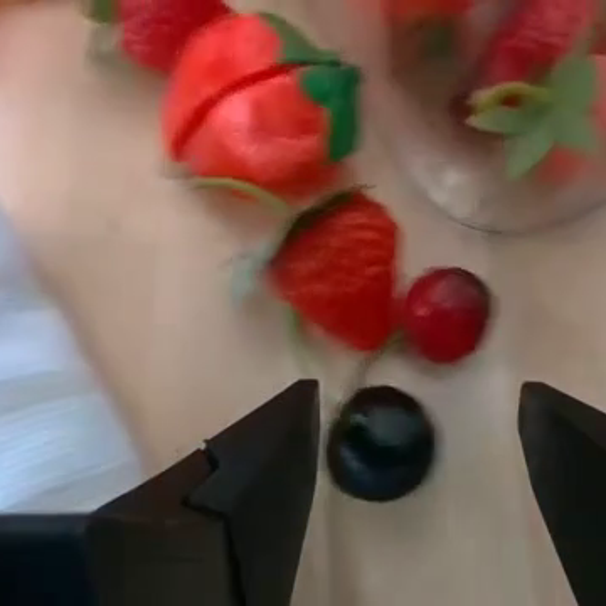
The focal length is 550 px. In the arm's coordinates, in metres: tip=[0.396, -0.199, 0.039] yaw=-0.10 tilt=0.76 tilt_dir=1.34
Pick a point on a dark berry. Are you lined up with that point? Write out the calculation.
Dark berry: at (379, 441)
Spot straight below the gripper: (415, 411)
Gap right in the image ≈ -0.007 m
Gap up in the image ≈ -0.007 m
Image right, in the arm's axes = (cos(yaw), sin(yaw)) = (cos(-0.10), sin(-0.10)) = (0.995, -0.100)
Image up, in the arm's axes = (-sin(yaw), cos(yaw)) = (0.100, 0.995)
Move = gap right × image right + gap up × image up = -0.007 × (0.995, -0.100) + (-0.007) × (0.100, 0.995) = (-0.008, -0.006) m
New position = tip + move = (0.396, -0.199) + (-0.008, -0.006) = (0.388, -0.205) m
Distance to move = √((-0.008)² + (-0.006)²) = 0.010 m
Lined up (within 0.02 m)? 0.010 < 0.02, so yes
